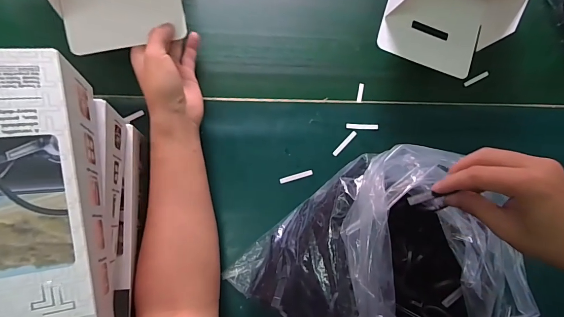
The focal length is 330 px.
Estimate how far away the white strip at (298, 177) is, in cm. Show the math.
Opposite edges: (279, 182), (313, 172)
Actual size ~ 4.9 cm
Size in pixels = sqrt((313 - 279)**2 + (182 - 172)**2) = 35 px
Distance = focal length * actual size / size in pixels = 330 * 4.9 / 35 = 46.2 cm
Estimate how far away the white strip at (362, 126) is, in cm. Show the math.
Opposite edges: (345, 126), (378, 127)
Actual size ~ 4.7 cm
Size in pixels = sqrt((378 - 345)**2 + (127 - 126)**2) = 33 px
Distance = focal length * actual size / size in pixels = 330 * 4.7 / 33 = 47.0 cm
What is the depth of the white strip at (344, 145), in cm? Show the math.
Opposite edges: (355, 131), (333, 156)
Actual size ~ 4.7 cm
Size in pixels = sqrt((355 - 333)**2 + (156 - 131)**2) = 33 px
Distance = focal length * actual size / size in pixels = 330 * 4.7 / 33 = 47.0 cm
